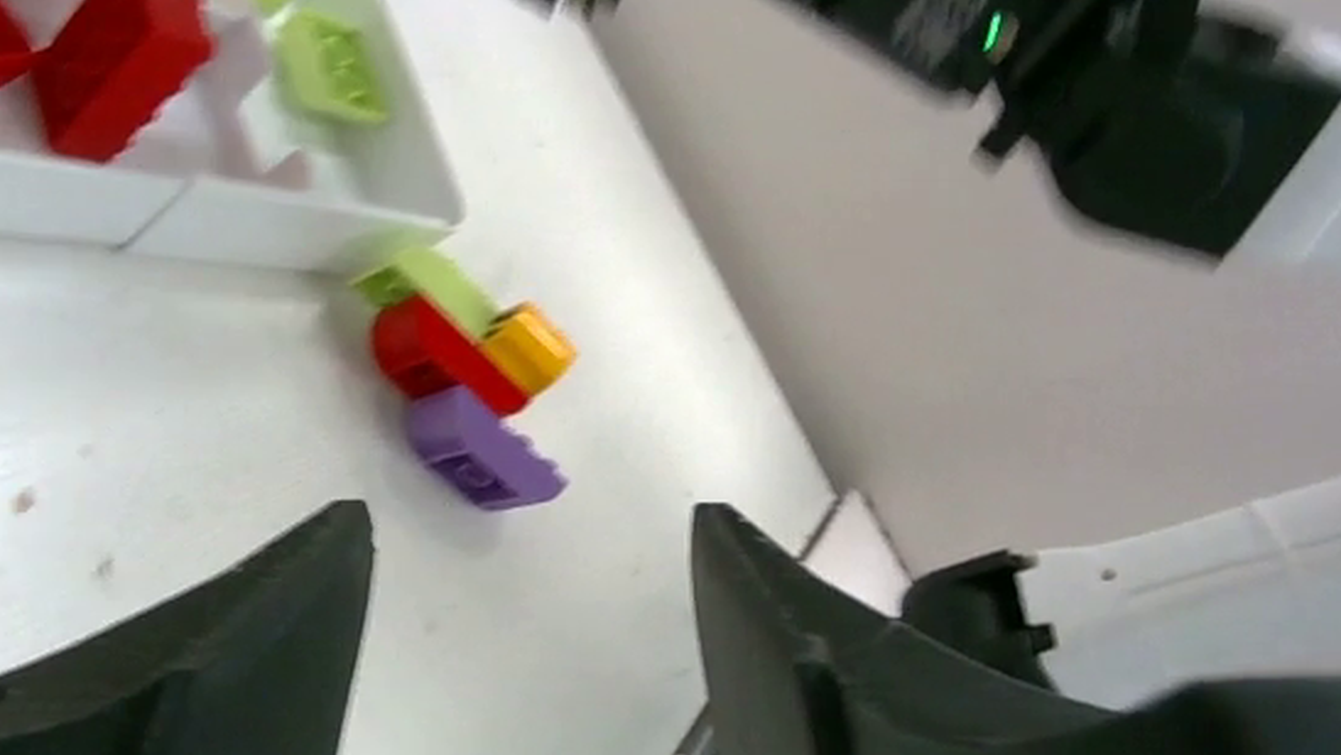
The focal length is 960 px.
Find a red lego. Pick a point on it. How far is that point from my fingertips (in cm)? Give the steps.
Where the fingertips would meet: pixel (542, 522), depth ~ 14.9 cm
Red lego: pixel (131, 42), depth ~ 26.7 cm
Forward = object depth - fingertip depth = 26.7 - 14.9 = 11.8 cm
Right of the fingertips ~ -12.0 cm
Down from the fingertips ~ -12.2 cm
Total distance = sqrt(forward**2 + right**2 + down**2) = sqrt(11.8**2 + (-12.0)**2 + (-12.2)**2) = 20.8 cm
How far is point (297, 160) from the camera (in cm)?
33.3
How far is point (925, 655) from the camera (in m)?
0.09
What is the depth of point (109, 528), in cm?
26.4
